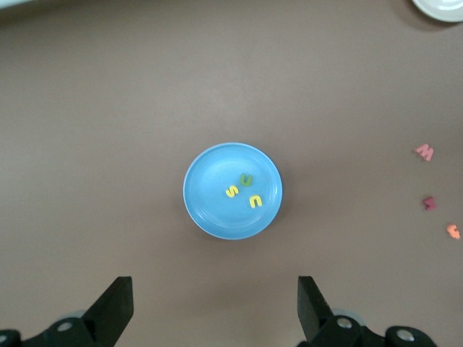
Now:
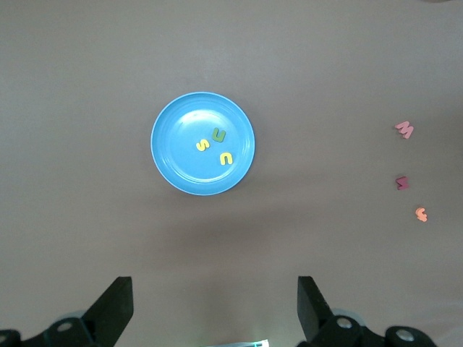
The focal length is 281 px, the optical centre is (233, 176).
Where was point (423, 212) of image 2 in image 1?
[455, 229]
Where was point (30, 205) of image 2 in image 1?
[74, 265]
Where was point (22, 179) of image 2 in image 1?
[65, 242]
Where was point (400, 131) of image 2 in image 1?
[420, 154]
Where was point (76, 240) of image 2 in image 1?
hidden
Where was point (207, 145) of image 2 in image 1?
[236, 191]
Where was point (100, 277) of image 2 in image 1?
[146, 327]
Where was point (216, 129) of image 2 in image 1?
[243, 175]
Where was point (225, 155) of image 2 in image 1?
[254, 198]
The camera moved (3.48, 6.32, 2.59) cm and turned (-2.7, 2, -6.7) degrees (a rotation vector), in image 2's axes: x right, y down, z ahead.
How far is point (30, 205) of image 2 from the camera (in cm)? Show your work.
In image 1: (74, 265)
Lens distortion: small
Corrected for the turn = (74, 265) rotated by (2.7, -2, 6.7) degrees = (54, 233)
Parallax in y = 233 − 205 = 28 px
Pixels from centre = 233 − 176 = 57 px
Depth = (focal length × move down − pixels from centre × move ahead) ÷ parallax = (281 × 6.32 − 57 × 2.59) ÷ 28 = (1775.92 − 147.63) ÷ 28 = 1628.29 ÷ 28 = 58.2 cm
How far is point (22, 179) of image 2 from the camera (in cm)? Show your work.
In image 1: (65, 242)
Lens distortion: small
Corrected for the turn = (65, 242) rotated by (2.7, -2, 6.7) degrees = (47, 209)
Parallax in y = 209 − 179 = 30 px
Pixels from centre = 209 − 176 = 33 px
Depth = (focal length × move down − pixels from centre × move ahead) ÷ parallax = (281 × 6.32 − 33 × 2.59) ÷ 30 = (1775.92 − 85.47) ÷ 30 = 1690.45 ÷ 30 = 56.3 cm
